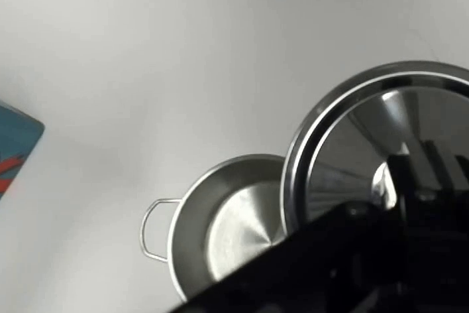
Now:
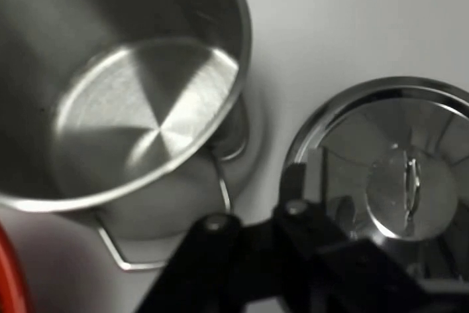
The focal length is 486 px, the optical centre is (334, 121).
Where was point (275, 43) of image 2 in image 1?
hidden
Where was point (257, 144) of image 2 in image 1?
hidden
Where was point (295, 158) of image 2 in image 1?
hidden
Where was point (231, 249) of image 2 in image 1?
on the gripper
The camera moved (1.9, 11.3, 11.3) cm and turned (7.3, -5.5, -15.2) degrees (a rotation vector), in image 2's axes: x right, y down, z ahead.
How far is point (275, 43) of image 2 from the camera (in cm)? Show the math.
Match in image 1: hidden, so can't triangulate
Depth ≈ 21.9 cm
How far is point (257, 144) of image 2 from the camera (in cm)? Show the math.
Match in image 1: hidden, so can't triangulate
Depth ≈ 20.0 cm
